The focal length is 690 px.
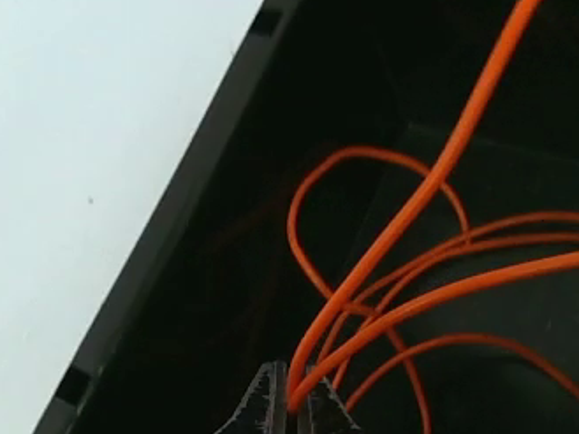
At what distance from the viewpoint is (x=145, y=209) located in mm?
259

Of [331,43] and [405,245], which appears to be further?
[405,245]

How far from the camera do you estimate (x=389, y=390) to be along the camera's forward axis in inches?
7.36

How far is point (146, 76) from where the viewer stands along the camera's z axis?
0.954 ft

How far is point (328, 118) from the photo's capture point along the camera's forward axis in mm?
184

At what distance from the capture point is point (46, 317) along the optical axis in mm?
253

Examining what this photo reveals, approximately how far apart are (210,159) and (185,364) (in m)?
0.048

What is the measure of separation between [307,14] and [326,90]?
21 mm

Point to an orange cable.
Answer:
(483, 90)

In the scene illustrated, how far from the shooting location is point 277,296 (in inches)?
7.26

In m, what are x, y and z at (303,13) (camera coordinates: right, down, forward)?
(0.003, -0.046, 0.165)

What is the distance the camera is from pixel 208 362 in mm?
167

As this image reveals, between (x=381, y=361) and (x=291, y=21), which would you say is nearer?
(x=291, y=21)

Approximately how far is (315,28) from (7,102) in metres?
0.198

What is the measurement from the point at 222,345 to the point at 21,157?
6.67 inches

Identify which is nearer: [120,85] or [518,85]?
[518,85]

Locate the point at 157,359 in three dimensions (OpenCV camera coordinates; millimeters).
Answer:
(-29, 32, 152)

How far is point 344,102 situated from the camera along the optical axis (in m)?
0.188
